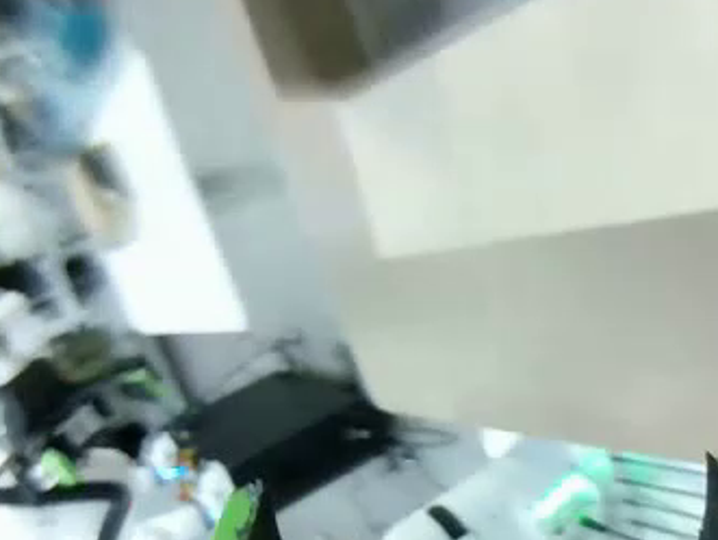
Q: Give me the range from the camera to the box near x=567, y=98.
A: Approx. 39.4 cm
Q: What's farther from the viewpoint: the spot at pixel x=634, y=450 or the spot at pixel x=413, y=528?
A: The spot at pixel x=413, y=528
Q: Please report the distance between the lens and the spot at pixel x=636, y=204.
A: Approx. 37.9 cm
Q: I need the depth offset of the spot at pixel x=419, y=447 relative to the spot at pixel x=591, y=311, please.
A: Approx. 213.1 cm
